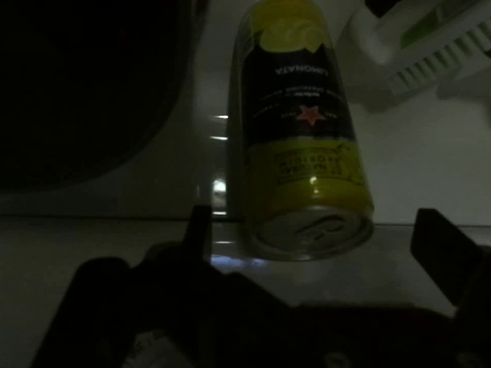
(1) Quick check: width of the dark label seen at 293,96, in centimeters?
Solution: 5
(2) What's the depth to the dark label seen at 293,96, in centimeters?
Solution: 17
